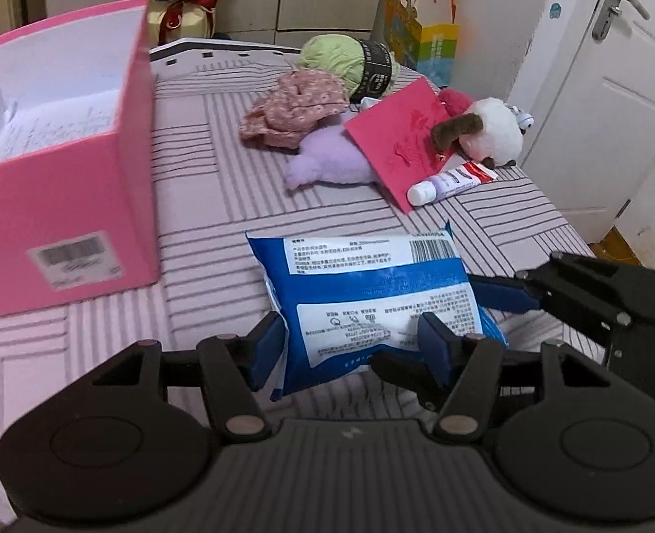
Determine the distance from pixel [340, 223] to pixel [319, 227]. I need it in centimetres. 1.7
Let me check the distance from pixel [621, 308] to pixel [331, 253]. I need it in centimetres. 14.3
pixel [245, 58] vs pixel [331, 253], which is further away pixel [245, 58]
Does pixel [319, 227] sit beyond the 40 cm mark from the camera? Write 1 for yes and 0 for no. 0
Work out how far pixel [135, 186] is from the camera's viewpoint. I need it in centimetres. 17.0
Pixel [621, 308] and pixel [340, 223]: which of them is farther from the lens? pixel [340, 223]
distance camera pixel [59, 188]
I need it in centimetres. 12.7
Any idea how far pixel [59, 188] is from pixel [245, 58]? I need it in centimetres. 40.6
